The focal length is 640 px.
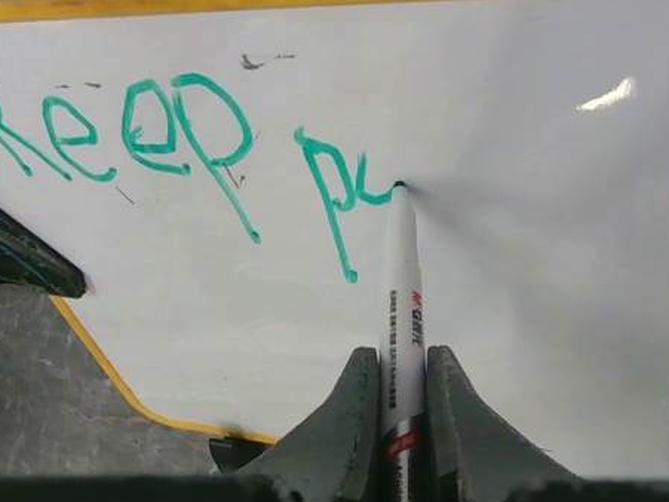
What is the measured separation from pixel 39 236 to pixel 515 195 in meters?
0.180

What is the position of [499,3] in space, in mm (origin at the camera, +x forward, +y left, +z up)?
(137, -36, 53)

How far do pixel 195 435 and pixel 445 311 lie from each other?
203 mm

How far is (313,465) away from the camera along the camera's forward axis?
0.265 ft

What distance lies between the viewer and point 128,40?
17.8cm

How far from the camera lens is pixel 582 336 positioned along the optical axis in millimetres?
192

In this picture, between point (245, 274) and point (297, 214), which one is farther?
point (245, 274)

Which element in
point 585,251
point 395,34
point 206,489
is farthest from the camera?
point 585,251

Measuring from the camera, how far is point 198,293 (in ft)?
0.804

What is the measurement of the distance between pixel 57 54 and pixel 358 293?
4.38 inches

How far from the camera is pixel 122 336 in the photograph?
0.279 meters

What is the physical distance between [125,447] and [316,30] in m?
0.292

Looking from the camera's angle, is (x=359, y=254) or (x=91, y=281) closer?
(x=359, y=254)

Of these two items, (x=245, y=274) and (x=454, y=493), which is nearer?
(x=454, y=493)

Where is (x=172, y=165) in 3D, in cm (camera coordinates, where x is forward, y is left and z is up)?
(20.4, 4.8, 2.6)

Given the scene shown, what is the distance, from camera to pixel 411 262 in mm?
152

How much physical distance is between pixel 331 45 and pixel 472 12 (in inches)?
1.39

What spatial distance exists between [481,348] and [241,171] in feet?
0.317

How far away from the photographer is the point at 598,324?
0.186 metres

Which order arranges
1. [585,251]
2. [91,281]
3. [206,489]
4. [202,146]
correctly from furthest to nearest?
[91,281], [202,146], [585,251], [206,489]

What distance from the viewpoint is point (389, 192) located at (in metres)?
0.181

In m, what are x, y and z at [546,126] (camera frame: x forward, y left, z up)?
(0.151, -0.051, 0.030)

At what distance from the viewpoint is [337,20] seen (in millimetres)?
153
